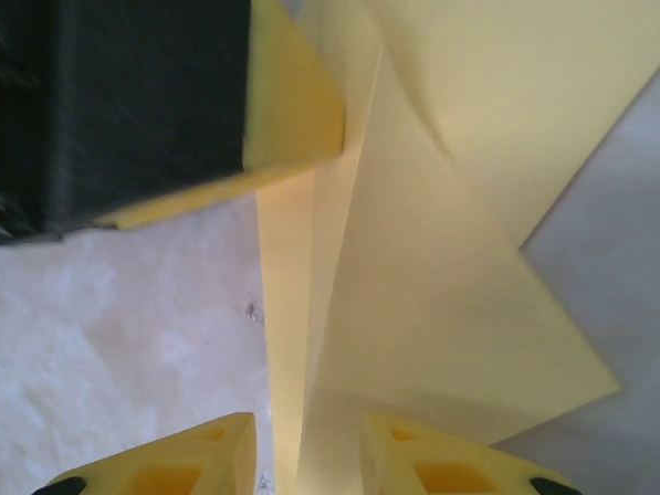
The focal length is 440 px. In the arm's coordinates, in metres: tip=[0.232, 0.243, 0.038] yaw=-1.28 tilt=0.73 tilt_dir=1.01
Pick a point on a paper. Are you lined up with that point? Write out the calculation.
Paper: pixel (447, 334)
Where the gripper would land, going straight down: (363, 405)
Error right in the picture ≈ 0.023 m
Error up in the picture ≈ 0.020 m
Picture right, in the arm's axes = (cos(yaw), sin(yaw)) = (cos(-1.28), sin(-1.28)) = (0.287, -0.958)
Picture up, in the arm's axes = (-sin(yaw), cos(yaw)) = (0.958, 0.287)
Move = error right × picture right + error up × picture up = 0.023 × (0.287, -0.958) + 0.020 × (0.958, 0.287) = (0.026, -0.016) m
New position = tip + move = (0.232, 0.243) + (0.026, -0.016) = (0.258, 0.227) m
Distance to move = √(0.026² + (-0.016)²) = 0.031 m
Lined up (within 0.02 m)? 0.031 ≥ 0.02, so no
